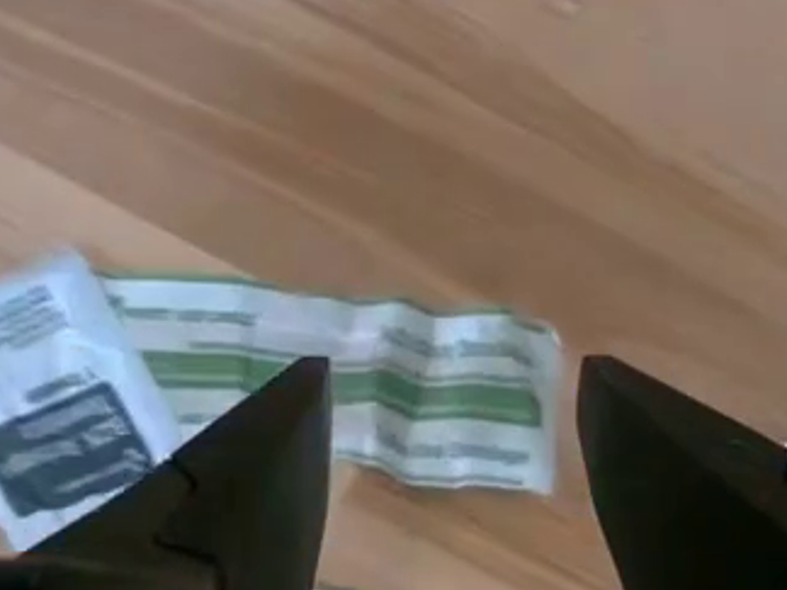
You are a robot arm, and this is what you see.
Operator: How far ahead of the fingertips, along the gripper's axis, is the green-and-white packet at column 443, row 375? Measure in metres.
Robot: Roughly 0.028 metres.
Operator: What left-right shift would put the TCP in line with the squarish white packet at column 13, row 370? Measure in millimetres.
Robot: Close to 81 millimetres to the left.
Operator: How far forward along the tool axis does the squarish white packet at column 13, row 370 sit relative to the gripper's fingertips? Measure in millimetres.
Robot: 35 millimetres in the pointing direction.
